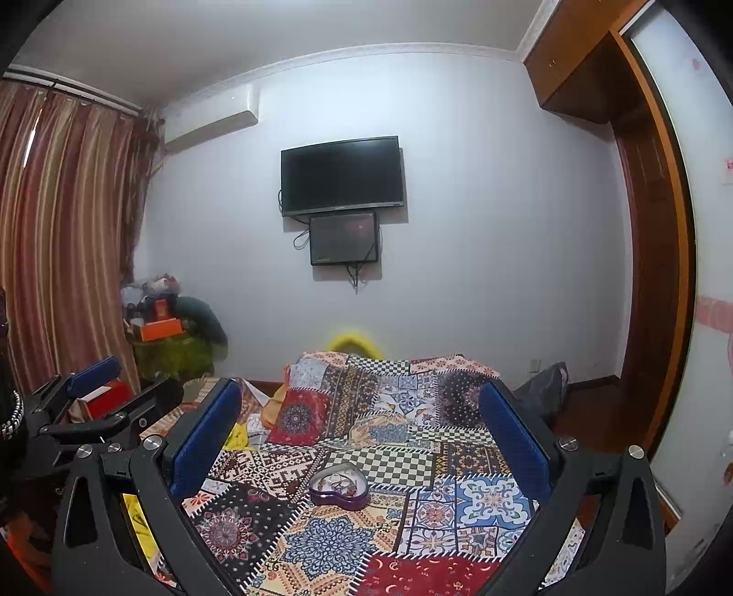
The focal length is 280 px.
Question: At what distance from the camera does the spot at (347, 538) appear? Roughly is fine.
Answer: 0.3 m

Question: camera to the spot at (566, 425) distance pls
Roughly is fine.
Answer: 1.3 m

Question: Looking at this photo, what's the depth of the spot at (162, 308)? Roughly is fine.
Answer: 1.4 m

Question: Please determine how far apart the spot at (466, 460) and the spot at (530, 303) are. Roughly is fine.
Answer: 1.4 m

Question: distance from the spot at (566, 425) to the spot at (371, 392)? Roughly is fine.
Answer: 1.4 m

